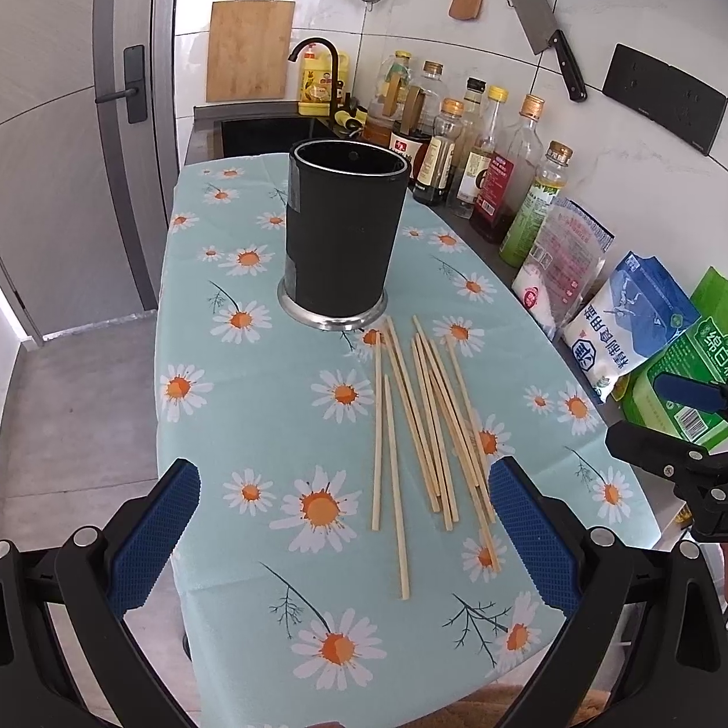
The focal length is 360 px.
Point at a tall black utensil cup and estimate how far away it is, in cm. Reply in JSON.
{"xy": [347, 189], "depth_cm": 25.1}
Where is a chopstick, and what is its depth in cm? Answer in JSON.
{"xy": [389, 407], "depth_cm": 30.6}
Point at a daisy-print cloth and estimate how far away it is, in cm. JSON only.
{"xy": [302, 632], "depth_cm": 18.6}
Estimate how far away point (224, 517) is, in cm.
23.0
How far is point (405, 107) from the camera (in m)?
0.522
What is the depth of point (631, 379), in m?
0.347
